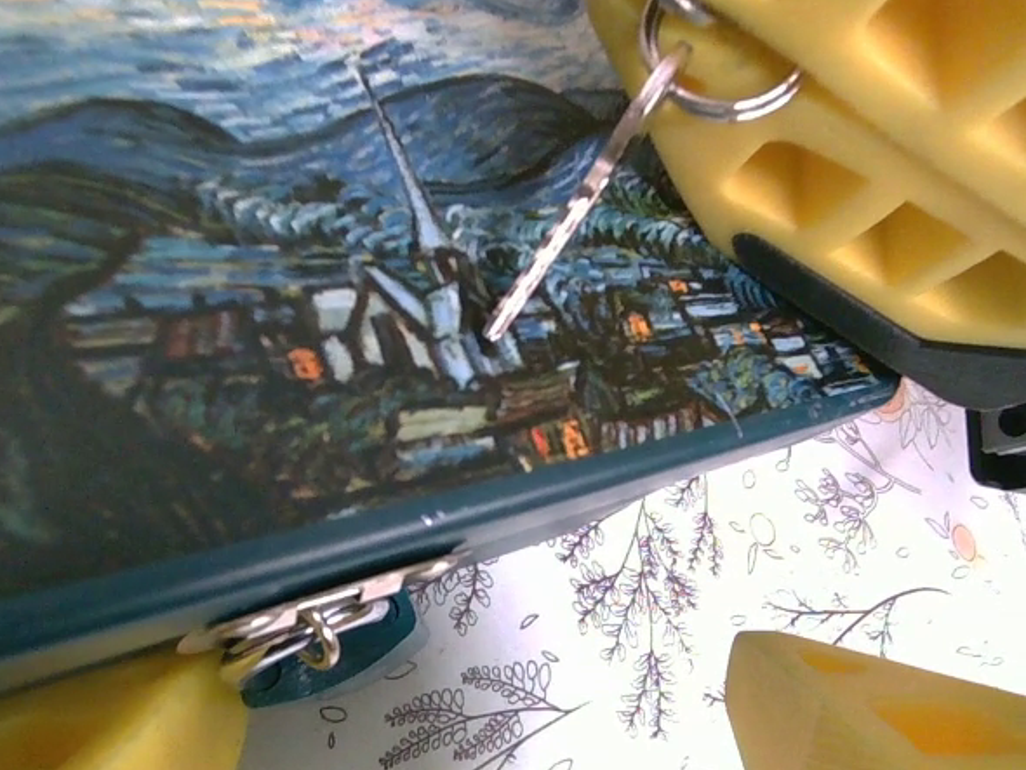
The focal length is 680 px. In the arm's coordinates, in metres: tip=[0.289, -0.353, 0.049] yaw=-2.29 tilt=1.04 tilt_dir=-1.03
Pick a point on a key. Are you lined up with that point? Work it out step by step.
Key: at (656, 86)
Spot straight below the gripper: (404, 691)
Offset right in the picture ~ -0.013 m, after correcting for the viewing angle (in raw pixels, the point is right of the landing spot)
Offset up in the picture ~ 0.041 m
Picture right, in the arm's axes = (cos(yaw), sin(yaw)) = (cos(-2.29), sin(-2.29)) = (-0.659, -0.752)
Picture up, in the arm's axes = (-sin(yaw), cos(yaw)) = (0.752, -0.659)
Move = offset right * picture right + offset up * picture up = -0.013 * (-0.659, -0.752) + 0.041 * (0.752, -0.659) = (0.039, -0.017) m
Goal = tip + move = (0.289, -0.353) + (0.039, -0.017) = (0.328, -0.370) m
Distance to move = sqrt(0.039**2 + (-0.017)**2) = 0.043 m
Lined up (within 0.02 m)? 0.043 >= 0.02, so no
